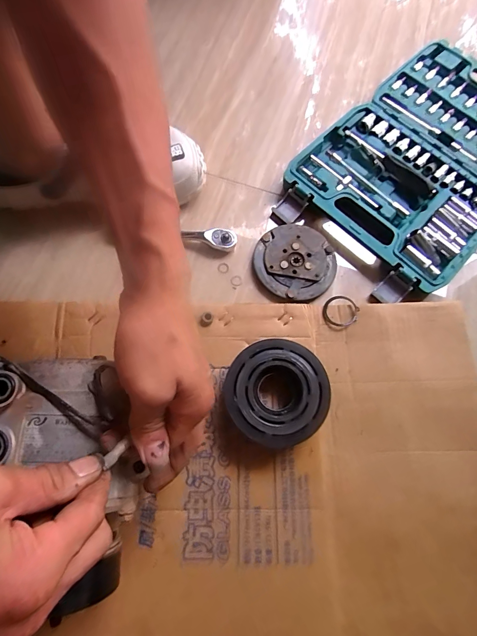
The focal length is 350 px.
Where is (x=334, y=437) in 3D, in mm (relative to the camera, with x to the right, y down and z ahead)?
(100, 124, 364)

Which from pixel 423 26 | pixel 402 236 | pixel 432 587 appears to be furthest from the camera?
pixel 423 26

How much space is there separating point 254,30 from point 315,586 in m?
0.763

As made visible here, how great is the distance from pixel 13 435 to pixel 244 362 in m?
0.196

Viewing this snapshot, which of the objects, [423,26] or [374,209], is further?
[423,26]

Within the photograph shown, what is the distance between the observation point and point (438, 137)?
0.478 meters

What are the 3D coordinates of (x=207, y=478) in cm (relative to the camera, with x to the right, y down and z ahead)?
(-3.1, 15.8, 34.6)

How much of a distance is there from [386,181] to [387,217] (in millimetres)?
61

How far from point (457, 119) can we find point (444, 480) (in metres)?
0.468

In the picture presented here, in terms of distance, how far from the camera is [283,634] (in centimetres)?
30.5

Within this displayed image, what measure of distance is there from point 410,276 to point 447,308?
0.053 metres

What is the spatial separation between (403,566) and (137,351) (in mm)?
315

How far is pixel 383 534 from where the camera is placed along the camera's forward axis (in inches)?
12.95

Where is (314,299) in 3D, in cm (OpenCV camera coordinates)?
(9.1, -2.3, 42.0)

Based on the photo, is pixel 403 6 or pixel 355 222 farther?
pixel 403 6

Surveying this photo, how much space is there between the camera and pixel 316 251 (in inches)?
16.88

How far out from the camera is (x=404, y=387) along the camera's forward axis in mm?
367

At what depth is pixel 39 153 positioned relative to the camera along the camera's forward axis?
0.356 metres

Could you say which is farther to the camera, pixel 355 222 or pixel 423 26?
pixel 423 26

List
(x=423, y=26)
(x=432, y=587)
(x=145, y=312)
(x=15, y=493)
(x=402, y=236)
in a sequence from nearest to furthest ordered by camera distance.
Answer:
(x=15, y=493), (x=145, y=312), (x=432, y=587), (x=402, y=236), (x=423, y=26)

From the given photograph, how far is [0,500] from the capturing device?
0.169 m

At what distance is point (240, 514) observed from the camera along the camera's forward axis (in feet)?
1.102

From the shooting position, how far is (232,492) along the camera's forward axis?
342 millimetres
